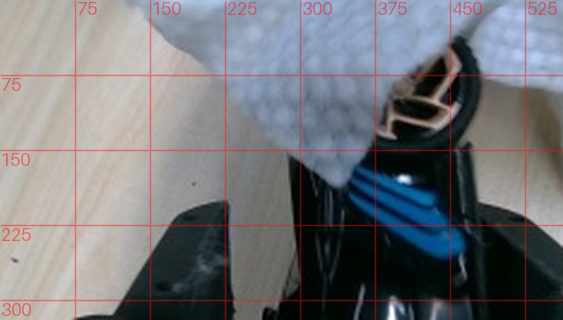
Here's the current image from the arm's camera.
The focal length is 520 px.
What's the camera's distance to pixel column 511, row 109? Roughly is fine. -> 134 millimeters
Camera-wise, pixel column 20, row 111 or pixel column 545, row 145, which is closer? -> pixel column 545, row 145
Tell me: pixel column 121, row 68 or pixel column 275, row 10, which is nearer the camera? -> pixel column 275, row 10
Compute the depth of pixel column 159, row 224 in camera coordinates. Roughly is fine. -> 142 millimeters
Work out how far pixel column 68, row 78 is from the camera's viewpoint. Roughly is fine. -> 161 millimeters
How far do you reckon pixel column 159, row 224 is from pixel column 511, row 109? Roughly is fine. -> 97 millimeters
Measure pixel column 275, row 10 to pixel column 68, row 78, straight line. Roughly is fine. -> 99 millimeters
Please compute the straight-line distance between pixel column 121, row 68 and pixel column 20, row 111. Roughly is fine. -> 34 millimeters
